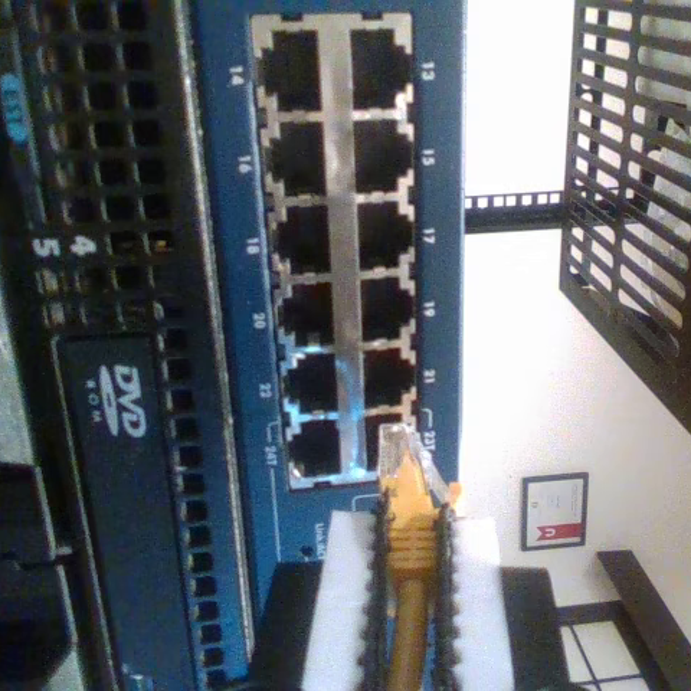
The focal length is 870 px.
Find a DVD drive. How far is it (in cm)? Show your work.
Pixel: (131, 477)
Endpoints: (89, 522), (173, 507)
Span in pixels = sqrt((173 - 89)**2 + (522 - 507)**2) = 85 px
Physical span ~ 1.5 cm
Distance from the camera = focal length * physical span / span in pixels = 870 * 1.5 / 85 = 15.4 cm
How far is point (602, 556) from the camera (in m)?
5.20
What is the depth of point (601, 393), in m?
4.62
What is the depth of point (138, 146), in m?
0.14
